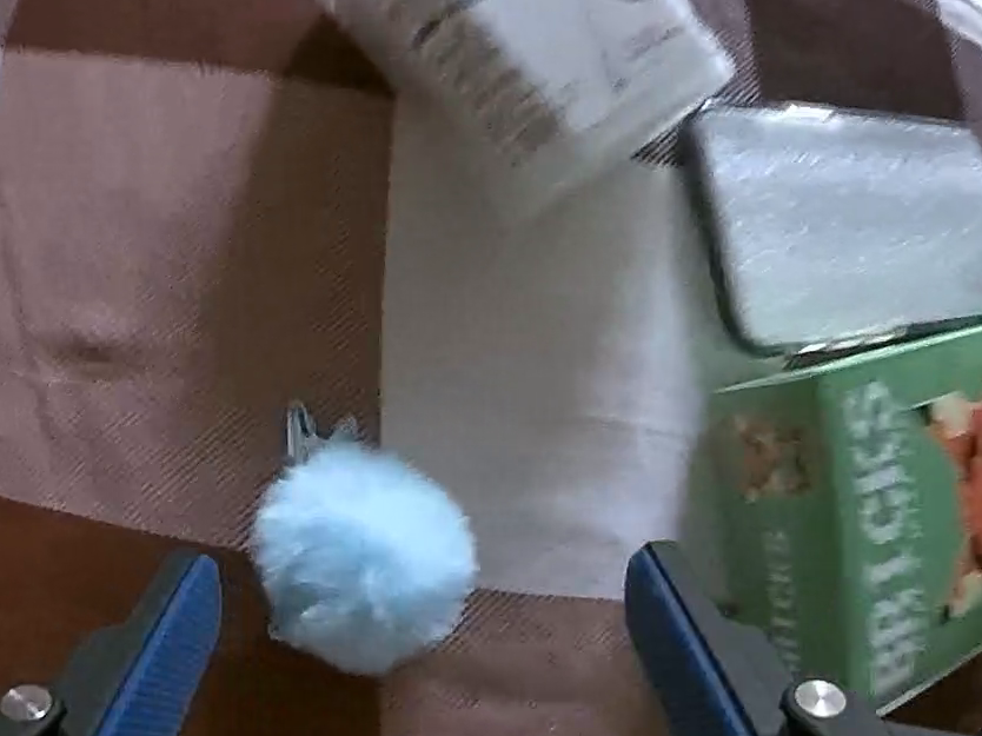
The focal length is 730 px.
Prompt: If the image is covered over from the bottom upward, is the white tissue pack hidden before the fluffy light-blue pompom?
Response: no

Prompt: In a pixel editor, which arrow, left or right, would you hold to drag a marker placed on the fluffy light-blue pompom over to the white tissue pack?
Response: right

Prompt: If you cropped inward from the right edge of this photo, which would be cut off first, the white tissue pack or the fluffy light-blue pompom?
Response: the white tissue pack

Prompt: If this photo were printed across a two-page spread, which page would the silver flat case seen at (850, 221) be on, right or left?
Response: right

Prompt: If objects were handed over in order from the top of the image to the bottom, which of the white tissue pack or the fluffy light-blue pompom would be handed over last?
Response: the fluffy light-blue pompom

